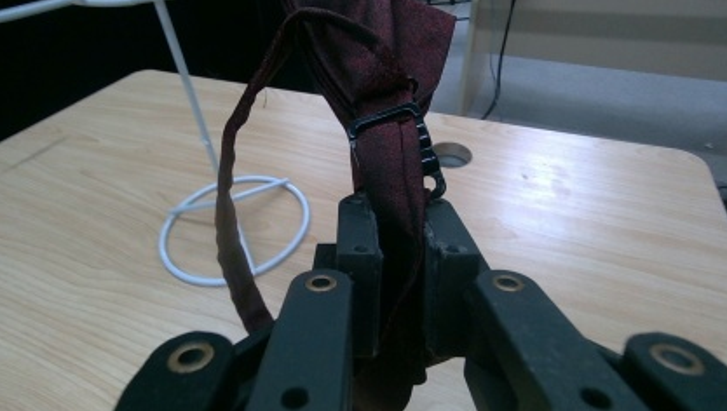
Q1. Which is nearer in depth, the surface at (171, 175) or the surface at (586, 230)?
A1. the surface at (586, 230)

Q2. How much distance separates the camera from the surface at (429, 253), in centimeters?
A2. 8.2 centimeters

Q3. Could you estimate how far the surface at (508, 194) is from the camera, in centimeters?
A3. 36.6 centimeters

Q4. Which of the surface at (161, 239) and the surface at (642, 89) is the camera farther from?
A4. the surface at (642, 89)

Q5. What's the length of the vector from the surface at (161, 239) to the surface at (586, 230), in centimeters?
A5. 37.4 centimeters

